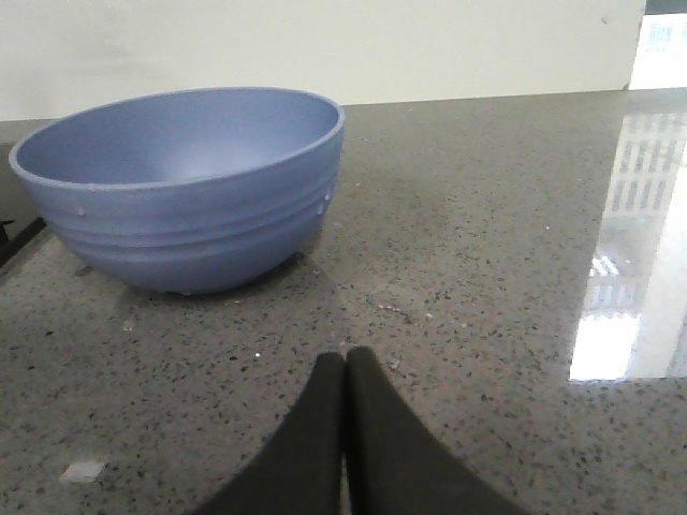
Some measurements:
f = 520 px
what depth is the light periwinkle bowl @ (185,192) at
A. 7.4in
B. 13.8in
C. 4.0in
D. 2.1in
A. 7.4in

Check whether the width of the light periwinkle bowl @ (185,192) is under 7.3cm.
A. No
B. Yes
A. No

